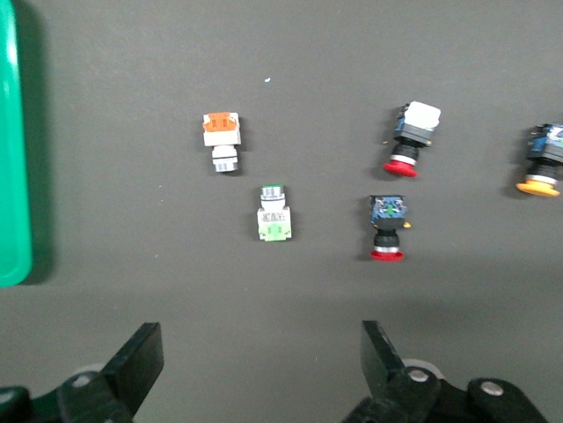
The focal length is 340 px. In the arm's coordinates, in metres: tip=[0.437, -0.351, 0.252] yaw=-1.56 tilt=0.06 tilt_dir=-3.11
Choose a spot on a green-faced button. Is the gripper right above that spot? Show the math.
Green-faced button: at (274, 214)
Going straight down, the gripper lands at: (274, 240)
Offset right in the picture ≈ 0.000 m
Offset up in the picture ≈ 0.029 m
Picture right, in the arm's axes = (cos(yaw), sin(yaw)) = (cos(-1.56), sin(-1.56)) = (0.011, -1.000)
Picture up, in the arm's axes = (-sin(yaw), cos(yaw)) = (1.000, 0.011)
Move = offset right × picture right + offset up × picture up = 0.000 × (0.011, -1.000) + 0.029 × (1.000, 0.011) = (0.029, 0.000) m
Target = tip + move = (0.437, -0.351) + (0.029, 0.000) = (0.466, -0.351) m
Length of the move = √(0.029² + 0.000²) = 0.029 m
Lined up (within 0.02 m)? 0.029 ≥ 0.02, so no
